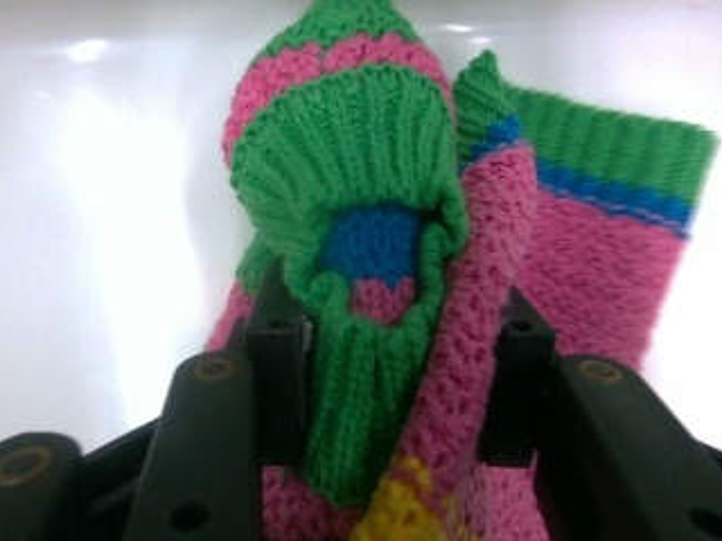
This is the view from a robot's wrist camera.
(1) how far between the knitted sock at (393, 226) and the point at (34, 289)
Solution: The real-world distance between the knitted sock at (393, 226) and the point at (34, 289) is approximately 8.4 centimetres.
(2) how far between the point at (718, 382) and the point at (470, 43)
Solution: The real-world distance between the point at (718, 382) and the point at (470, 43) is approximately 11.2 centimetres.
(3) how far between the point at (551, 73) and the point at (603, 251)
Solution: The real-world distance between the point at (551, 73) and the point at (603, 251) is approximately 4.8 centimetres.
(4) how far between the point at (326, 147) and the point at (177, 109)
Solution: The real-world distance between the point at (326, 147) and the point at (177, 109) is approximately 5.0 centimetres.
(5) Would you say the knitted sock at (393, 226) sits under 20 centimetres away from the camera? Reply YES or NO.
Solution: YES
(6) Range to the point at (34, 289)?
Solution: The z-distance from the camera to the point at (34, 289) is 10.7 centimetres.
